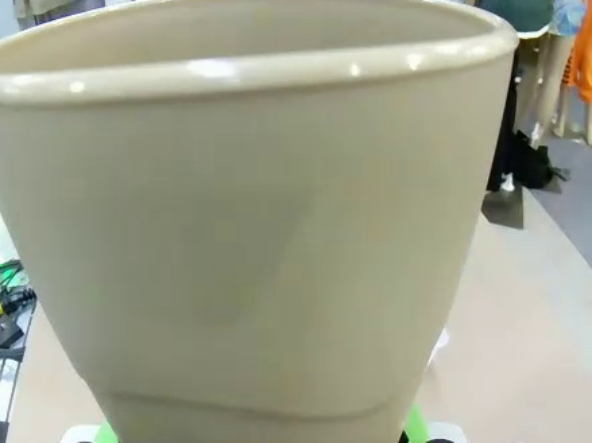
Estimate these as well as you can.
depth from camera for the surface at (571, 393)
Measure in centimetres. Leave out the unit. 41.6
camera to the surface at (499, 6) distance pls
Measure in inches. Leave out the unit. 58.8
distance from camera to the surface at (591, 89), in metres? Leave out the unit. 2.262
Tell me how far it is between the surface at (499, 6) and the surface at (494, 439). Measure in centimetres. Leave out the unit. 154.6
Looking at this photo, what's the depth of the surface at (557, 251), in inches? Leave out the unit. 71.7
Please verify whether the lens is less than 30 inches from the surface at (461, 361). Yes.
